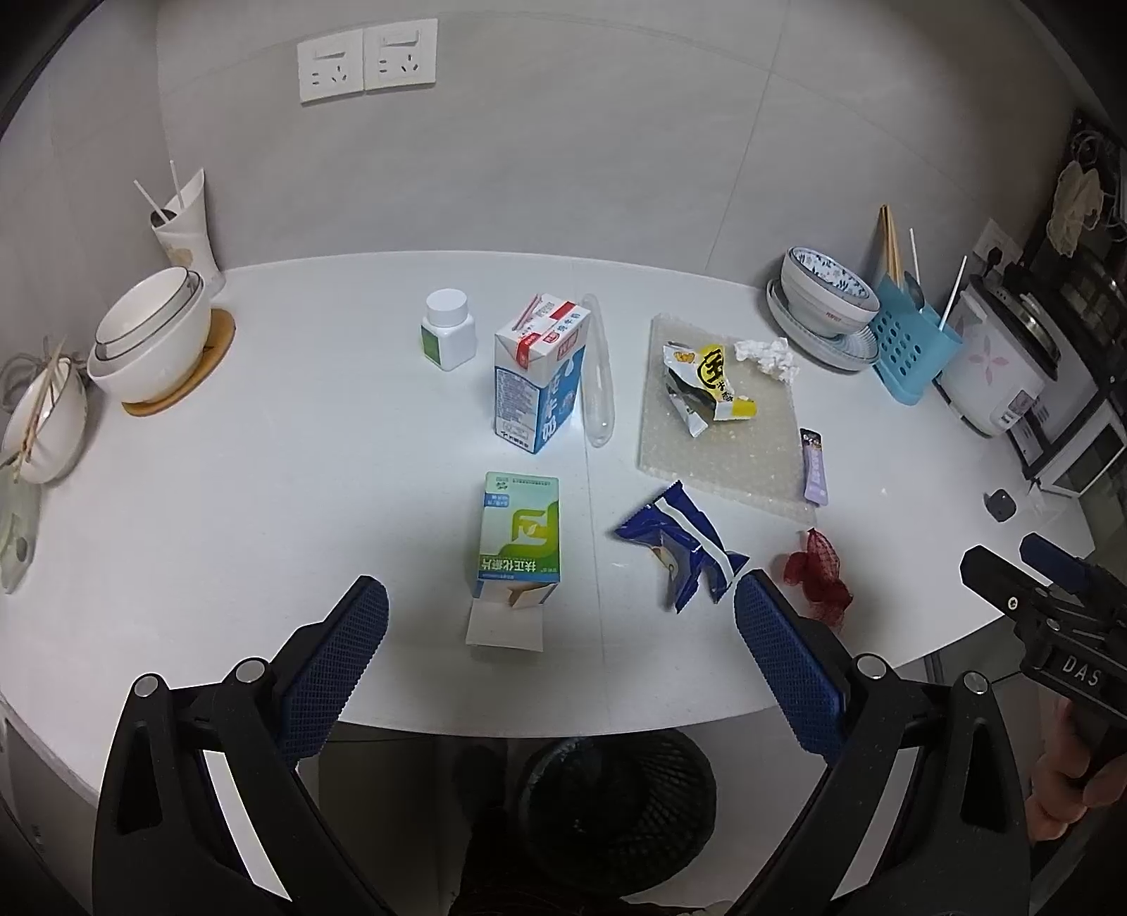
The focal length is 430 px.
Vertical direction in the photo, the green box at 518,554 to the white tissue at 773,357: up.
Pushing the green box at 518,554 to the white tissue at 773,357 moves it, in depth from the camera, farther
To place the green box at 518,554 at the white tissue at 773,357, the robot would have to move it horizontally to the right in the image.
